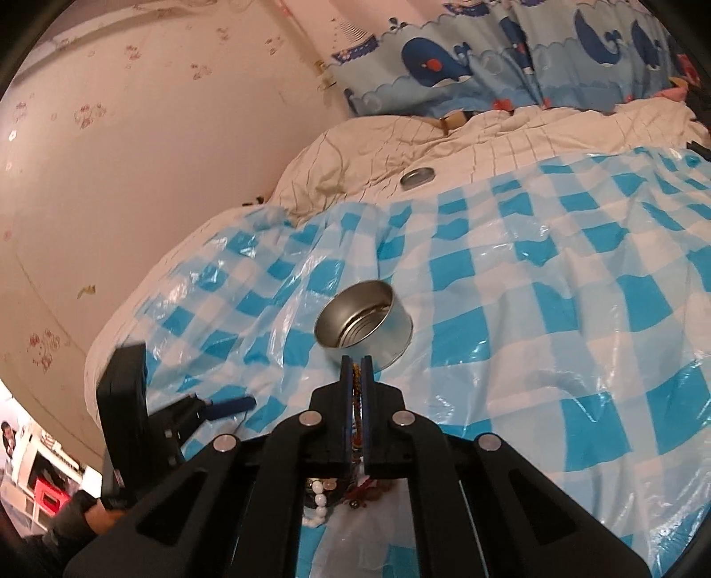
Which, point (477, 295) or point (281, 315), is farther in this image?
point (281, 315)

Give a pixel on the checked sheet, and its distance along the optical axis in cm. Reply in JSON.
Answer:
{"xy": [556, 311], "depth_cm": 18.4}

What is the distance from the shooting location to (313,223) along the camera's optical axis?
621 mm

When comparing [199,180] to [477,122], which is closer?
[477,122]

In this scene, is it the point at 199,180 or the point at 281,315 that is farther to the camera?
the point at 199,180

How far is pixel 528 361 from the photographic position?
178mm

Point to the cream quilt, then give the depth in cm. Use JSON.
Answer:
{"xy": [489, 142], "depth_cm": 60.8}

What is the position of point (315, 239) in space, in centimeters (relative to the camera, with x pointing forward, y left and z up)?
(59.8, 9.4, 13.1)

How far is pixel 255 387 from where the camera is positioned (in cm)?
33.2

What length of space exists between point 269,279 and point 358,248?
0.783 ft

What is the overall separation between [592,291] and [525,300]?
7.1cm

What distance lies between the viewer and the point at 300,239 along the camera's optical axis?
0.605 metres

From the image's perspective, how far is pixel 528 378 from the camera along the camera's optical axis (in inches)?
6.73

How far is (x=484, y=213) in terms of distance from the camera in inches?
14.81

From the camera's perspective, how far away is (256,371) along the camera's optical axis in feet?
1.205

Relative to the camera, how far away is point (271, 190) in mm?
1021

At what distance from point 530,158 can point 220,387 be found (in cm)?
77.3

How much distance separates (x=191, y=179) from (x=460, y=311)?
96.0 cm

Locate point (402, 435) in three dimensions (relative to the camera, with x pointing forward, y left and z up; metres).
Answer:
(0.074, -0.013, -0.041)
